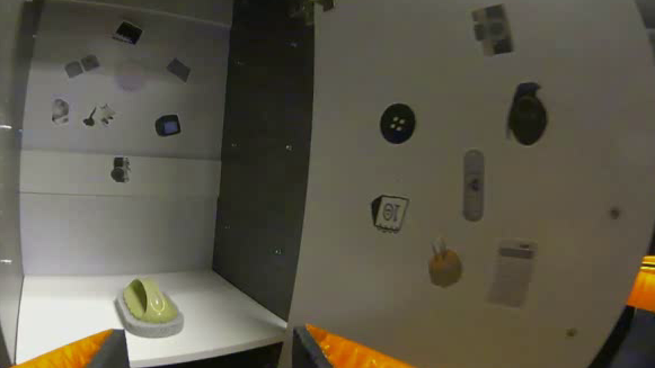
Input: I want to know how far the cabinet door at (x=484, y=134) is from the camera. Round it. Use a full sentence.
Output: The camera depth at the cabinet door at (x=484, y=134) is 28 cm.
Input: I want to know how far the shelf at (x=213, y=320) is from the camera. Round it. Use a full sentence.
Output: The camera depth at the shelf at (x=213, y=320) is 45 cm.
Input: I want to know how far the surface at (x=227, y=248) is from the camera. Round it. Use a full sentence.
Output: The camera depth at the surface at (x=227, y=248) is 62 cm.
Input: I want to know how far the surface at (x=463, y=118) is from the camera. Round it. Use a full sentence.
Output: The camera depth at the surface at (x=463, y=118) is 29 cm.
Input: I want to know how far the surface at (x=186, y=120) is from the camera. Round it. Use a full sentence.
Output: The camera depth at the surface at (x=186, y=120) is 60 cm.
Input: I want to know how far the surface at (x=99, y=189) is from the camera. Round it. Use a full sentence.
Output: The camera depth at the surface at (x=99, y=189) is 50 cm.
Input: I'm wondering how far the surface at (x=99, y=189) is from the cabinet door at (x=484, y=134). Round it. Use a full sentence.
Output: Going straight from the cabinet door at (x=484, y=134) to the surface at (x=99, y=189) covers 55 cm.
